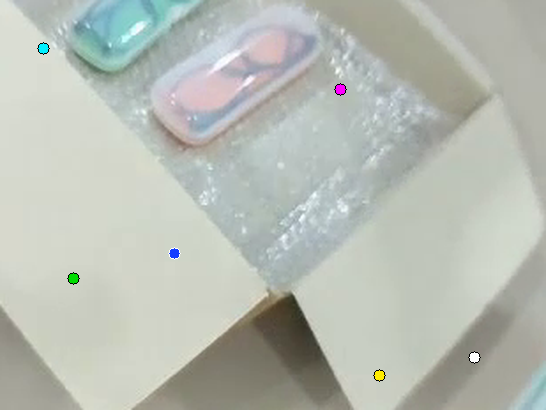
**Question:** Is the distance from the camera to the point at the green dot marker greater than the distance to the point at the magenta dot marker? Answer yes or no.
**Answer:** No

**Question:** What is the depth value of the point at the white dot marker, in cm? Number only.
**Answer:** 51.9

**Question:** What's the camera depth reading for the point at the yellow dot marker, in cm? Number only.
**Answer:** 40.5

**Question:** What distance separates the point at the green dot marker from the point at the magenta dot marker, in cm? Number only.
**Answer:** 30.0

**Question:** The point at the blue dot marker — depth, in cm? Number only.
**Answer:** 37.0

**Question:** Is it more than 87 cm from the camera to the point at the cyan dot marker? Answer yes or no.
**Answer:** No

